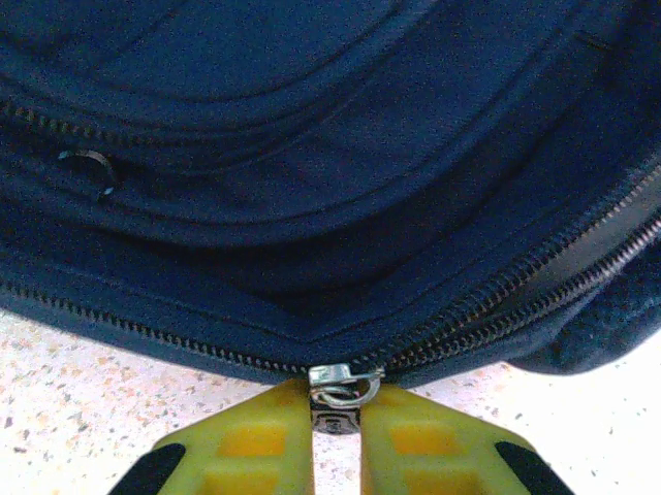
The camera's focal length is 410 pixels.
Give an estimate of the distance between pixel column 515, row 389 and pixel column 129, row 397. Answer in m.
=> 0.14 meters
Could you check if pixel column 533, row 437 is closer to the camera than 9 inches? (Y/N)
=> Y
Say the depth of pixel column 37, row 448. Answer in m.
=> 0.14 meters from the camera.
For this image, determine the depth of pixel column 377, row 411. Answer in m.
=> About 0.07 meters.
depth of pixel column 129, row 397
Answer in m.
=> It's about 0.14 meters away.
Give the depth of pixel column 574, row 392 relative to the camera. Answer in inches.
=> It's 6 inches away.
